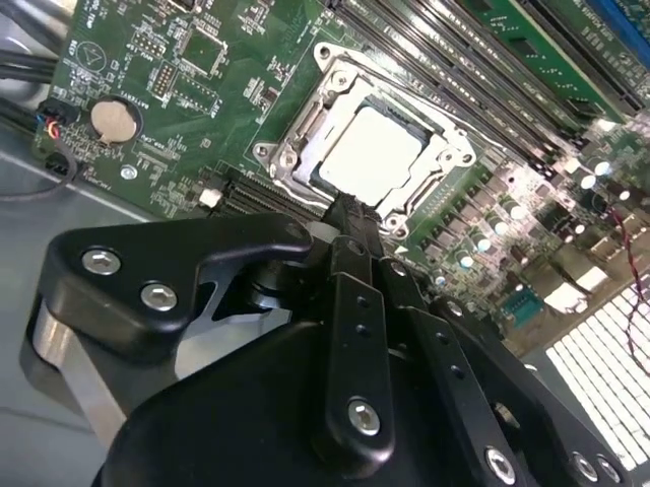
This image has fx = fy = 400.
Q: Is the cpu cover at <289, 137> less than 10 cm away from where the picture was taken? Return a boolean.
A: False
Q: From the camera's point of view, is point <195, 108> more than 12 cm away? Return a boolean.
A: True
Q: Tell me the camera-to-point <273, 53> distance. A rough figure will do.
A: 18 cm
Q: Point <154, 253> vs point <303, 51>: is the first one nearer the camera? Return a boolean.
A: True
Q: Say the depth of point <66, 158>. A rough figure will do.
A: 20 cm
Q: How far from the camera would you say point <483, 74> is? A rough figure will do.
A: 19 cm
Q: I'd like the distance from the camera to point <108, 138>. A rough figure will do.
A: 19 cm
